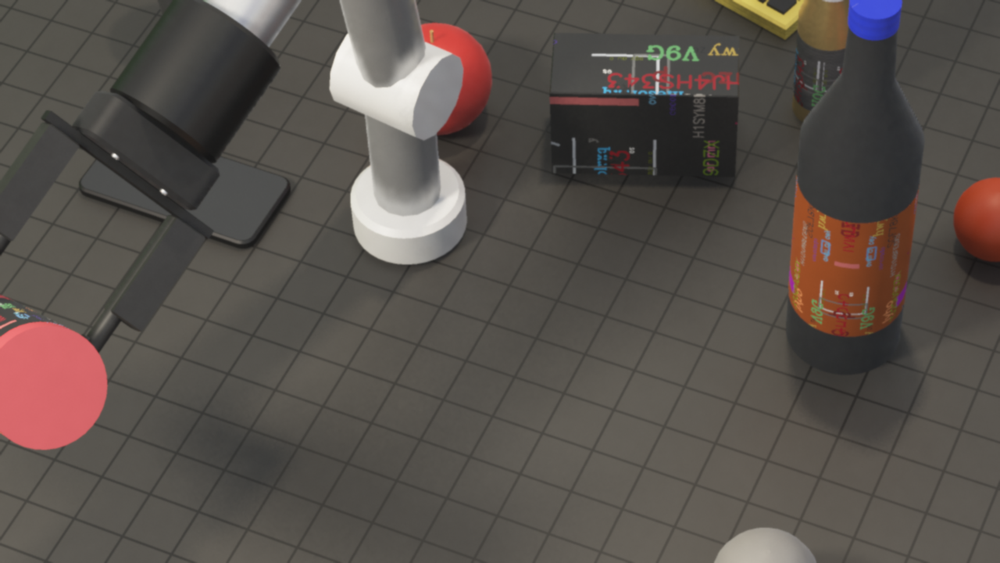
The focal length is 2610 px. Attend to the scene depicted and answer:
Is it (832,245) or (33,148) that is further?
(832,245)

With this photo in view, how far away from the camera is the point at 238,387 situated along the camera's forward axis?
1.728m

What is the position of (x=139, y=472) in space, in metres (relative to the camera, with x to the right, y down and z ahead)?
(-0.233, 0.123, 1.685)

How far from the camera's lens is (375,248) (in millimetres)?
1785

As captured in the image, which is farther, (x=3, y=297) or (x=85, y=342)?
(x=3, y=297)

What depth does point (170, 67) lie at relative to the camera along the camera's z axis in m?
1.419

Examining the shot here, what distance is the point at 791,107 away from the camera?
1.875m

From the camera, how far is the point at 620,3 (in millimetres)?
1951

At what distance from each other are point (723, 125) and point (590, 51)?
10.5 cm

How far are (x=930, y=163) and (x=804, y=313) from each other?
0.207m

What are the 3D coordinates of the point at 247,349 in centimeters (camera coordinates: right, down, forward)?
(-16.9, 4.6, 174.8)

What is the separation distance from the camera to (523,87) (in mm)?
1898

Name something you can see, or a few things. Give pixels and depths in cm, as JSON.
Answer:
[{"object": "bottle", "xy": [855, 205], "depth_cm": 159.0}]

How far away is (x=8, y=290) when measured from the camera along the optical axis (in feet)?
5.873

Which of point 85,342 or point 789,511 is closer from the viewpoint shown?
point 85,342

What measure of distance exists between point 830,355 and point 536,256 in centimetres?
22.0

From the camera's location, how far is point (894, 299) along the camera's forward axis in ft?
5.493

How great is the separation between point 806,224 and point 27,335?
0.530 m
